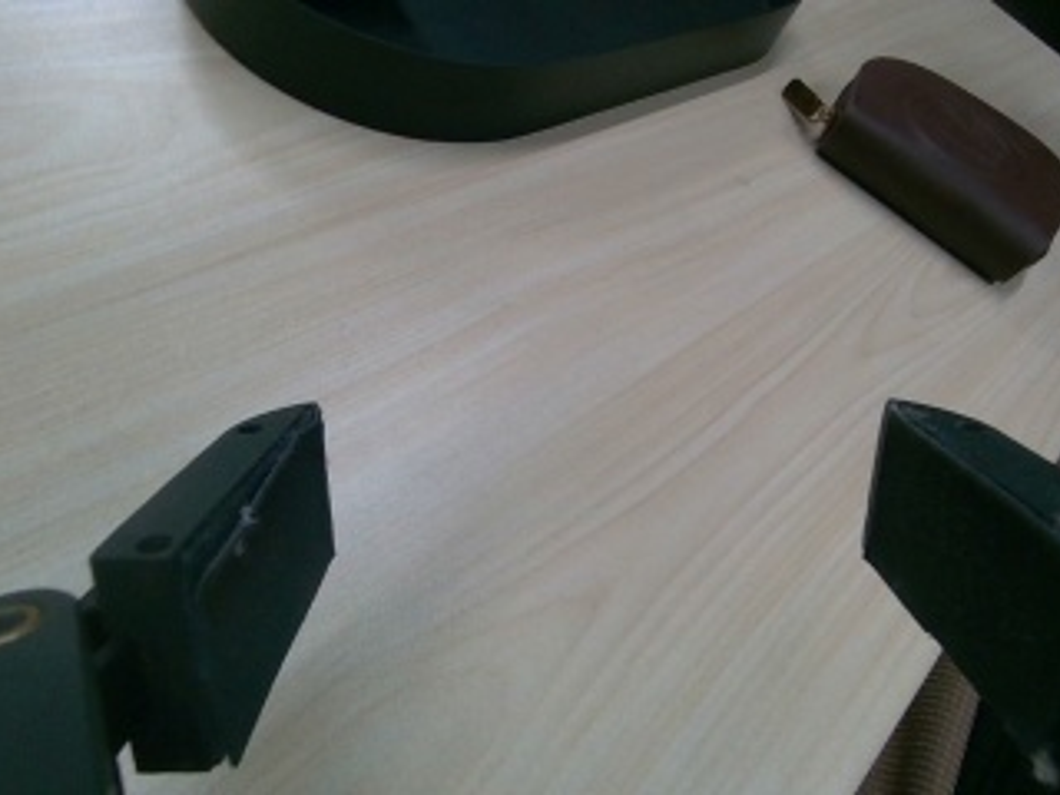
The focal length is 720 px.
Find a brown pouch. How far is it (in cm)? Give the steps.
Pixel: (919, 140)
Edge pixels: (848, 87), (1050, 237)
Size in pixels = √((1050 - 848)² + (237 - 87)²) = 252 px
Real size ≈ 10.1 cm
Distance = focal length × real size / size in pixels = 720 × 10.1 / 252 = 28.9 cm
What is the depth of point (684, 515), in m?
0.187
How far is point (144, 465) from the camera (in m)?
0.148
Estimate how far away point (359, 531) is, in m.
0.156
